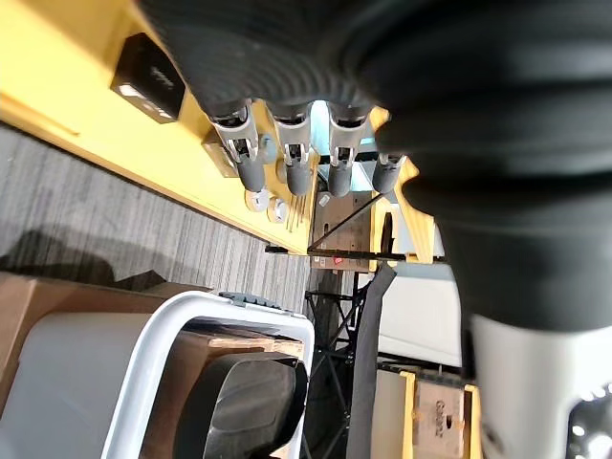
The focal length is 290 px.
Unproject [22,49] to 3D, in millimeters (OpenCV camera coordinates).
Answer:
(-381, -245, 369)

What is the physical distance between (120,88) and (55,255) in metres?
0.386

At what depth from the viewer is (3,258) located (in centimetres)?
53.0

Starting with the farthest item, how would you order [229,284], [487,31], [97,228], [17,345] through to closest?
[229,284] → [97,228] → [17,345] → [487,31]

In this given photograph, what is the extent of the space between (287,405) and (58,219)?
0.598 meters

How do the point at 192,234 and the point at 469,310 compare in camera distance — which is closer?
the point at 469,310

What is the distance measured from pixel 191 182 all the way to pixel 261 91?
630 millimetres

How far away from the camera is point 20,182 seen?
54.6 cm

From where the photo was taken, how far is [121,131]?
49.9cm

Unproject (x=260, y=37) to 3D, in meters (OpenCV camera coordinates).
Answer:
(-0.012, -0.044, 0.064)

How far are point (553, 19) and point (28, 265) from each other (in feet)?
2.618

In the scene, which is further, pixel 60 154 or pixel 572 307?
pixel 60 154

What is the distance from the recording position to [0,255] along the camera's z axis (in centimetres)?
52.7

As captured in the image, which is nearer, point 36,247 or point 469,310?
point 469,310

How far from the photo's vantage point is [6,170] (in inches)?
20.65

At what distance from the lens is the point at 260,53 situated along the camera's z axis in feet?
0.224

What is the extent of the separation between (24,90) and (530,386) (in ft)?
1.891

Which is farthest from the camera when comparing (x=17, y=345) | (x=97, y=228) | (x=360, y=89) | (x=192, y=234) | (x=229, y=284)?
(x=229, y=284)

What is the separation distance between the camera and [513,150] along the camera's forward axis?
0.160ft

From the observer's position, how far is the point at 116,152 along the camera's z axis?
494 mm

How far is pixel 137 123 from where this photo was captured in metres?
0.522

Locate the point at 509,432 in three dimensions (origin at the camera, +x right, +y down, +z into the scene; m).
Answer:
(0.045, 0.046, 0.068)

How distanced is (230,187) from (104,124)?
32.7 cm
